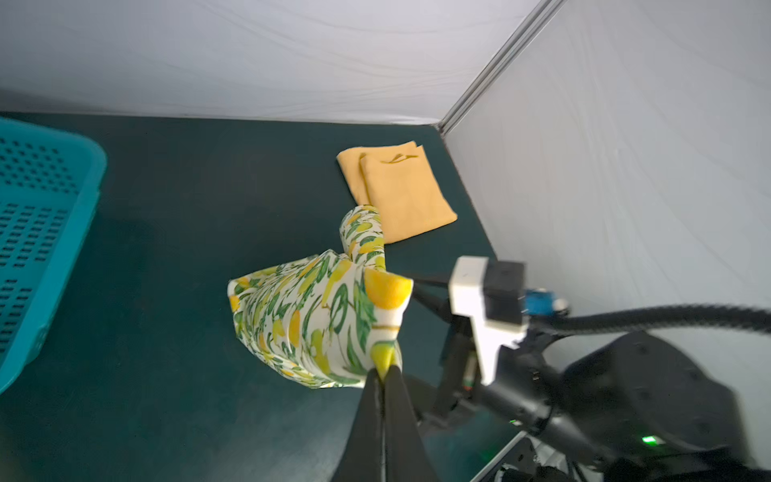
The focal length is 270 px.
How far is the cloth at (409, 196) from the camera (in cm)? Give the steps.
Actual size ~ 17.6 cm
Edges: (395, 158), (422, 232)
Size in the image = sqrt((422 - 395)**2 + (232 - 158)**2) = 79 px
Distance from the camera = focal length * actual size / size in the image = 270 * 17.6 / 79 = 60.2 cm
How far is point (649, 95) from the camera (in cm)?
45.3
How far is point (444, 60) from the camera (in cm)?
57.9
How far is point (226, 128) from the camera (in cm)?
52.3
